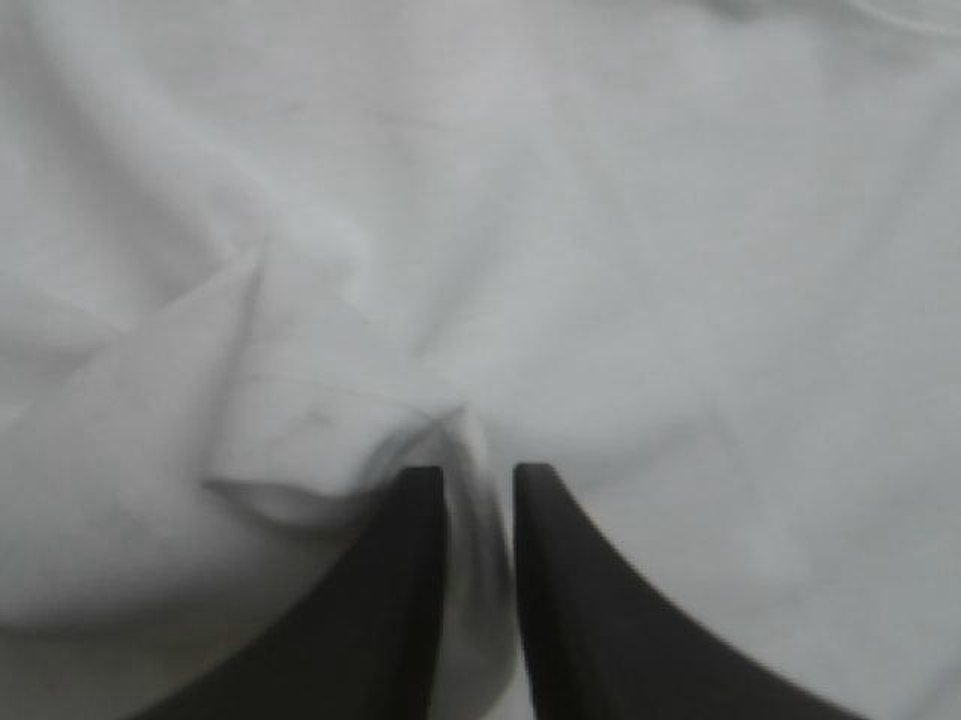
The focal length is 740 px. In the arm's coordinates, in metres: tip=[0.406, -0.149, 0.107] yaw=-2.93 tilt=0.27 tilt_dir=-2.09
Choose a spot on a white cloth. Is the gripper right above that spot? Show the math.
White cloth: at (332, 243)
Where the gripper would land: (464, 477)
Gap right in the image ≈ -0.021 m
Gap up in the image ≈ 0.044 m
Image right, in the arm's axes = (cos(yaw), sin(yaw)) = (cos(-2.93), sin(-2.93)) = (-0.978, -0.210)
Image up, in the arm's axes = (-sin(yaw), cos(yaw)) = (0.210, -0.978)
Move = gap right × image right + gap up × image up = -0.021 × (-0.978, -0.210) + 0.044 × (0.210, -0.978) = (0.030, -0.039) m
Target = tip + move = (0.406, -0.149) + (0.030, -0.039) = (0.436, -0.188) m
Distance to move = √(0.030² + (-0.039)²) = 0.049 m
Lined up (within 0.02 m)? 0.049 ≥ 0.02, so no
